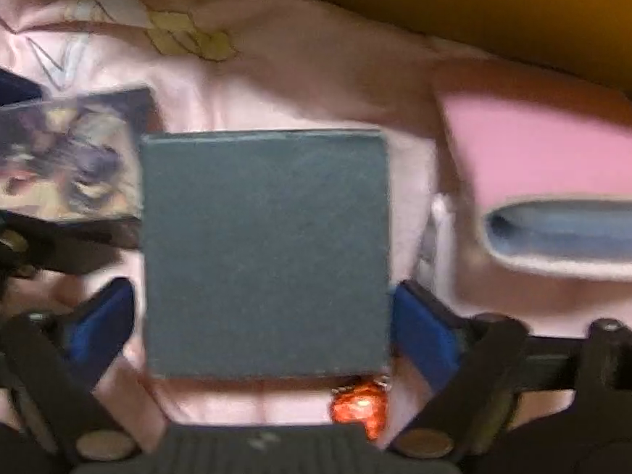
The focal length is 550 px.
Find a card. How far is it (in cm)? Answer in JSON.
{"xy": [56, 157], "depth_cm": 17.7}
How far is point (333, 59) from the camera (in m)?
0.188
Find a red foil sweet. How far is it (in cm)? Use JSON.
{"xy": [358, 404], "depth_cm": 16.1}
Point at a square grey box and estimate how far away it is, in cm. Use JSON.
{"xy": [266, 251], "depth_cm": 12.9}
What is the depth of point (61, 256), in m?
0.159
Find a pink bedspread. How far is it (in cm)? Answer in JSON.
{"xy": [274, 77], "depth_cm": 19.6}
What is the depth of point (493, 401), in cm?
6.5
